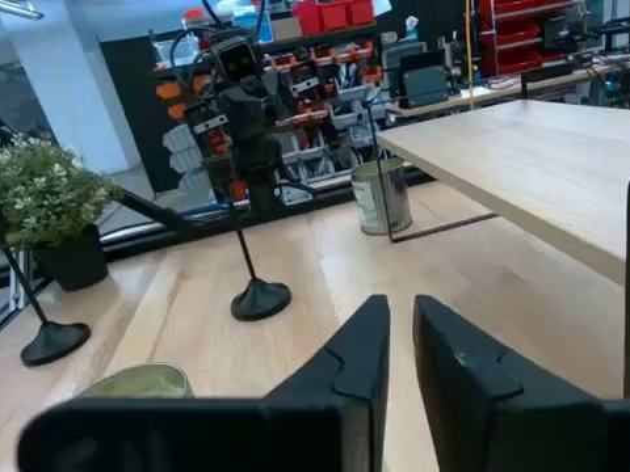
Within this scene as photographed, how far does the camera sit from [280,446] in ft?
0.118

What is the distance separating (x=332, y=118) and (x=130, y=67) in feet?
6.838

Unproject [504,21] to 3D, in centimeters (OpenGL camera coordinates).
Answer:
(210.0, 237.7, -449.1)

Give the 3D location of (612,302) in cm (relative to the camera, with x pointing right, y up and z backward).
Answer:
(26.6, -5.9, -35.2)

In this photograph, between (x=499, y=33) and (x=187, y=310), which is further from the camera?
(x=499, y=33)

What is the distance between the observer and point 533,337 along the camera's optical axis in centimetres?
33.8

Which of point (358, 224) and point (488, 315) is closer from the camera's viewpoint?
point (488, 315)

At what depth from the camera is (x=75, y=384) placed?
1.441 feet

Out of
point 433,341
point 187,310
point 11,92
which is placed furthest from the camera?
point 11,92

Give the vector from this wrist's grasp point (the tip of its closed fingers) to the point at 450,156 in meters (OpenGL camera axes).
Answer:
(0.092, 0.085, -0.236)

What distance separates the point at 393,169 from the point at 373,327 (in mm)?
505

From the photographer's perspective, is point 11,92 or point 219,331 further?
point 11,92

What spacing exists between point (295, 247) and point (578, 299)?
0.389m

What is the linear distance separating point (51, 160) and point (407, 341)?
52.7 centimetres

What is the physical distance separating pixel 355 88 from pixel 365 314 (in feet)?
8.187

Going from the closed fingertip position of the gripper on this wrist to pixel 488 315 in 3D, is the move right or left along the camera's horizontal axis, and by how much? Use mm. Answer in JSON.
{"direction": "right", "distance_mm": 140}

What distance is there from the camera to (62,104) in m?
4.120

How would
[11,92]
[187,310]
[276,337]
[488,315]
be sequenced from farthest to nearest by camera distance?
1. [11,92]
2. [187,310]
3. [276,337]
4. [488,315]

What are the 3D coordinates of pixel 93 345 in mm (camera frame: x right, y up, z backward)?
(-250, -125, -507)

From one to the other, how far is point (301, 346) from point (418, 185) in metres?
0.471

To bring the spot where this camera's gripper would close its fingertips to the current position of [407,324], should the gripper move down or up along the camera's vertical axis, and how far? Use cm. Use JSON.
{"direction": "down", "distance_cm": 6.5}

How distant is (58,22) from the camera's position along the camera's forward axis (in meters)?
3.930

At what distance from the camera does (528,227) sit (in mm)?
209

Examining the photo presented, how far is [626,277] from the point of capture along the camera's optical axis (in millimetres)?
146

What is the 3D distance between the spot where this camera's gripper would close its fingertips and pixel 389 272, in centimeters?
40.0

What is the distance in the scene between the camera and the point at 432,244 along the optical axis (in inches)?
21.27

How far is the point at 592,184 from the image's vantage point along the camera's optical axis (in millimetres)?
225
